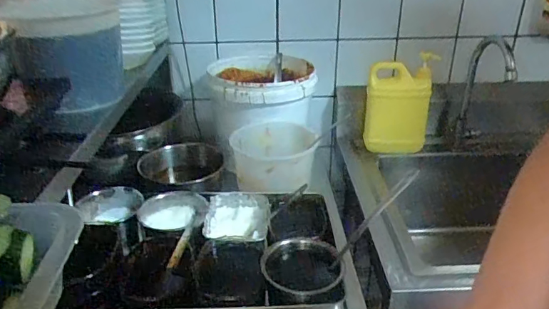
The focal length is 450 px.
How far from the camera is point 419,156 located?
110.4cm

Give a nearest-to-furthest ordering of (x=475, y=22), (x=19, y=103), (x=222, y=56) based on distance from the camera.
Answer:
(x=19, y=103) → (x=475, y=22) → (x=222, y=56)

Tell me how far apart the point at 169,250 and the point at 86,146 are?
0.204 m

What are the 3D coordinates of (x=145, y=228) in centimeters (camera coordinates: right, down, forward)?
(-20.6, 11.8, 71.6)

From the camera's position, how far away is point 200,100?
121.9 cm

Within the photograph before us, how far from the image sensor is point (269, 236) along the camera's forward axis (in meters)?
0.728

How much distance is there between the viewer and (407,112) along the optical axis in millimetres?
1070

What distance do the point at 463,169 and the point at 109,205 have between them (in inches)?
33.69

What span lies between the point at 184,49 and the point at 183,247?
0.647 meters

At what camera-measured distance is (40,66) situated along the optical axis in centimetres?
63.0

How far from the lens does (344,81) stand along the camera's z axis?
3.825 ft

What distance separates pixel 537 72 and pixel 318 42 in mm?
559

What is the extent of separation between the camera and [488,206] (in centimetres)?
120.6

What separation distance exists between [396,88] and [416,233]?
397 mm

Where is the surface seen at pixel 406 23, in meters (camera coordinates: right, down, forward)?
(0.343, -0.339, 1.168)

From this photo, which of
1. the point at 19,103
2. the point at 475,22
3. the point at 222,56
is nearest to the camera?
the point at 19,103

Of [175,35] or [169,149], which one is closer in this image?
[169,149]

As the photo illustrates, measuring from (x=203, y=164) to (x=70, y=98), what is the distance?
382 mm

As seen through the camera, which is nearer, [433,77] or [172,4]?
[433,77]

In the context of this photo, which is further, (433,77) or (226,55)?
(226,55)

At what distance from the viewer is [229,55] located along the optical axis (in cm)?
119.7

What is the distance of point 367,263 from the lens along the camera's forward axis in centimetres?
77.7

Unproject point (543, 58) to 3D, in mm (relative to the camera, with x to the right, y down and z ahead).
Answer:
(675, -242, 1130)
